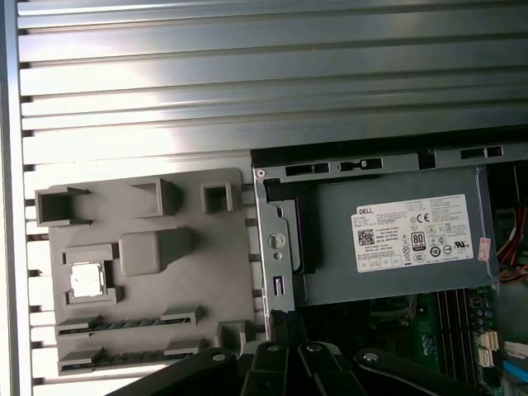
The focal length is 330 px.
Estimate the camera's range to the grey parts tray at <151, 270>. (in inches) 8.8 in
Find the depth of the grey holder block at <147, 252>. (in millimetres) 222 mm
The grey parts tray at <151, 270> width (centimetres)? 21.7 cm
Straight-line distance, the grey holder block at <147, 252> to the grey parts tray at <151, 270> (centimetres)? 1.3 cm
